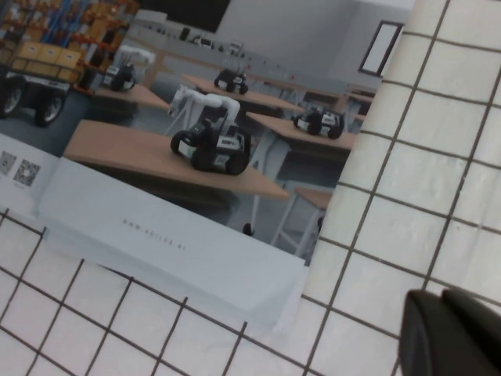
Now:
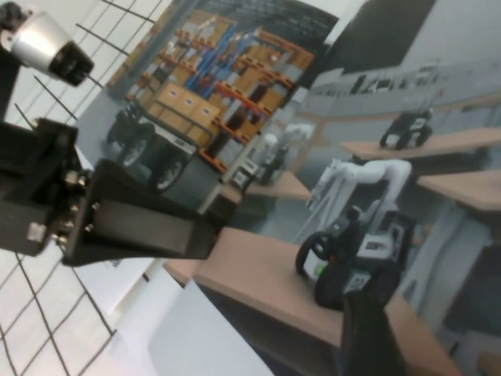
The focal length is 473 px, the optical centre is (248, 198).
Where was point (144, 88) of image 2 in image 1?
[0, 50]
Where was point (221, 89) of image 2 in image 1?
[77, 38]
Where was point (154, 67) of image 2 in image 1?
[4, 32]
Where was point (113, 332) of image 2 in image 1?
[42, 232]
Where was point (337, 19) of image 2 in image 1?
out of view
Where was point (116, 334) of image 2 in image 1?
[45, 231]
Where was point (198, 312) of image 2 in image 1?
[112, 188]
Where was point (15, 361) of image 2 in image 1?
out of view
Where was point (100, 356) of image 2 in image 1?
[37, 251]
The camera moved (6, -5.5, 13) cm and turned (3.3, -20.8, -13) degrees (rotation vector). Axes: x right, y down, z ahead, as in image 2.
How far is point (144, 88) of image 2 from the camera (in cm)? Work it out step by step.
Match in image 1: (0, 50)
Lens distortion: small
With the camera's turn undone = (0, 50) rotated by (-3.3, 20.8, 13) degrees = (223, 64)
Shift in x = 223 - 144 = 79 px
Pixels from centre = 223 - 248 = -25 px
Depth = (focal length · move right - pixels from centre · move ahead) / shift = (473 · 6 - (-25) · 13) / 79 = (2838 - (-325)) / 79 = 3163 / 79 = 40.0 cm
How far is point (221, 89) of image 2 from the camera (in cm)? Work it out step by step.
Match in image 1: (77, 38)
Lens distortion: small
With the camera's turn undone = (77, 38) rotated by (-3.3, 20.8, 13) degrees = (290, 61)
Shift in x = 290 - 221 = 69 px
Pixels from centre = 290 - 248 = 42 px
Depth = (focal length · move right - pixels from centre · move ahead) / shift = (473 · 6 - 42 · 13) / 69 = (2838 - 546) / 69 = 2292 / 69 = 33.2 cm
